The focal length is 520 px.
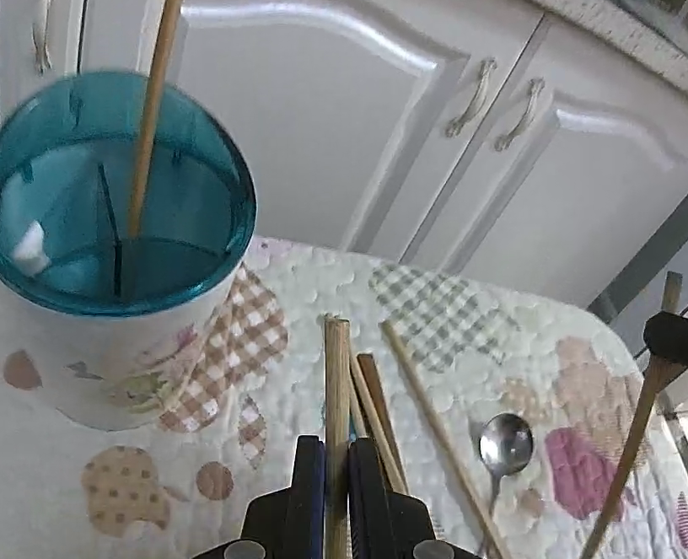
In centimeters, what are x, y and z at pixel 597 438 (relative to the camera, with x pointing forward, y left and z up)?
(36.6, -20.3, -12.2)

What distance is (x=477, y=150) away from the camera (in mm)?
610

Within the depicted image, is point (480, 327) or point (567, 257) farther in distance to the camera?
point (567, 257)

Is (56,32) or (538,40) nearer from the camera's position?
(56,32)

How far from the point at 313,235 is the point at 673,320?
0.523 meters

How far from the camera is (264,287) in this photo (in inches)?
13.86

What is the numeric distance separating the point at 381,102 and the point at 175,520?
454mm

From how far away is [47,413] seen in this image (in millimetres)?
238

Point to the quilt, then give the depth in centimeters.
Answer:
(2, 497), 19.8 centimeters

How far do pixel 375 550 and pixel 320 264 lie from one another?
0.313 m

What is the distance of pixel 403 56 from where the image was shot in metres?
0.499

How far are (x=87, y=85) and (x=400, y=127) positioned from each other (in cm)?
40.8

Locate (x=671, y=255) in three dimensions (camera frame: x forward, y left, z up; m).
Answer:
(0.793, -0.581, 0.055)

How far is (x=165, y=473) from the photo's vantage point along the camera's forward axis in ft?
0.790

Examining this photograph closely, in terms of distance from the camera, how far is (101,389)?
0.680 feet

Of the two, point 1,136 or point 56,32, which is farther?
point 56,32

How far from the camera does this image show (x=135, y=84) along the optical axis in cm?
22.1

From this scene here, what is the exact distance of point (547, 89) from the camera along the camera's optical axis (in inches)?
21.72

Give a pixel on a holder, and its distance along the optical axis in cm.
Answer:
[112, 320], 16.8 cm
